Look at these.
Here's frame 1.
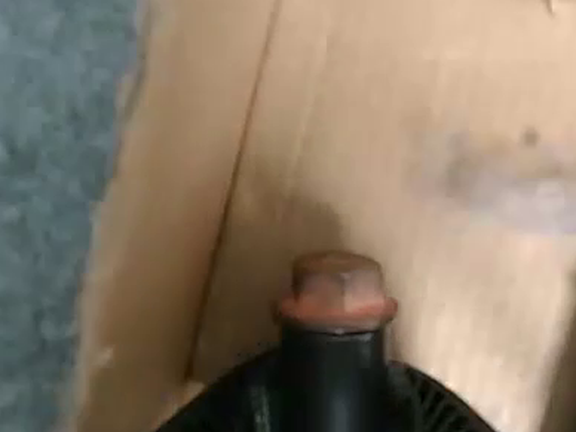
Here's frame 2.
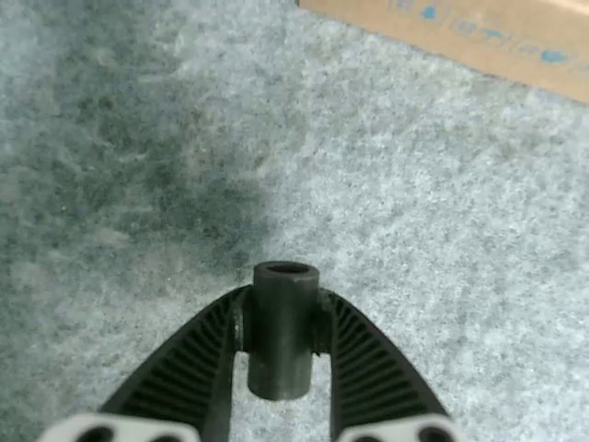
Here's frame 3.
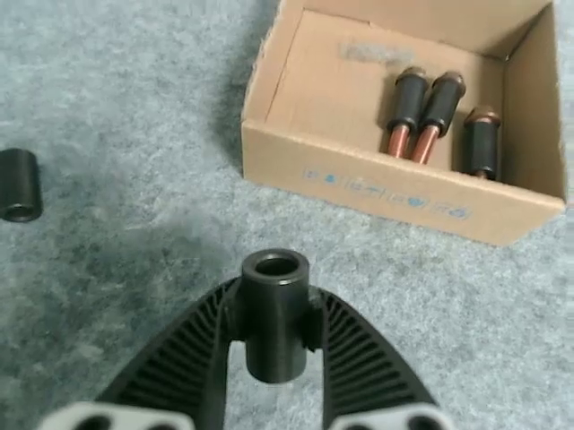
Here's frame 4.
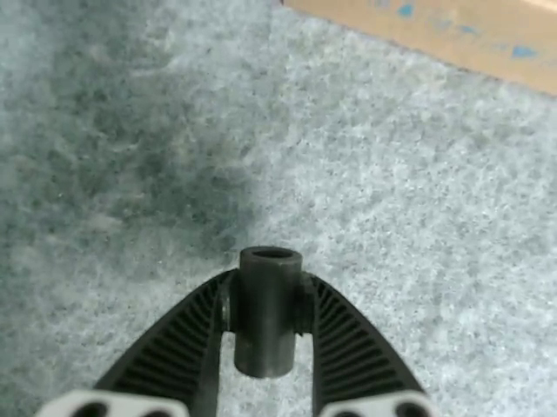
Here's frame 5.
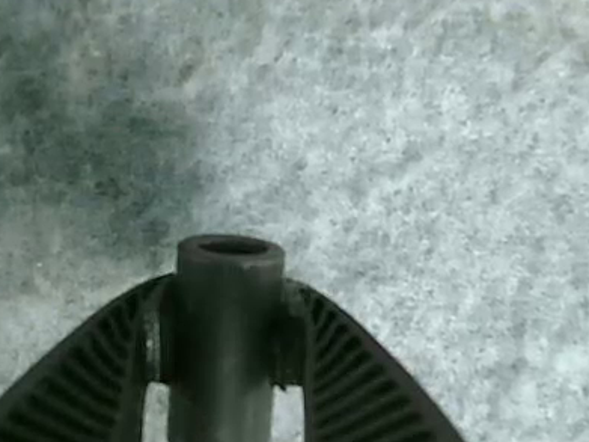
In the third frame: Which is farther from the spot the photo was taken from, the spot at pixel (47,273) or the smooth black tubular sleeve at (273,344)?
The spot at pixel (47,273).
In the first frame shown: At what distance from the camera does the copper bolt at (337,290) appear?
4.0 in.
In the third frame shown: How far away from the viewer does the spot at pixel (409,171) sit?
7.2 in.
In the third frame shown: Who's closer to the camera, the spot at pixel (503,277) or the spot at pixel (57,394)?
The spot at pixel (57,394).
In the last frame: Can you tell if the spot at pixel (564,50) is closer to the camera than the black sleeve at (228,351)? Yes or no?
No.
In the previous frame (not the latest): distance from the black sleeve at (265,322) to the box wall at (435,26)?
4.8 in.
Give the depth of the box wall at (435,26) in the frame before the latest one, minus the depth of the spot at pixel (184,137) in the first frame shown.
1.7 in.
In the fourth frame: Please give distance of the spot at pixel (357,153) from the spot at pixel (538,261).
3.5 in.
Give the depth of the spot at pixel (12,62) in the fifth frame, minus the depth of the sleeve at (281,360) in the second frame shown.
1.6 in.
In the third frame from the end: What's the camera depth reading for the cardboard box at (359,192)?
8.2 in.
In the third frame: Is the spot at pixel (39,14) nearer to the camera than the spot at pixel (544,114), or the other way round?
The spot at pixel (544,114).
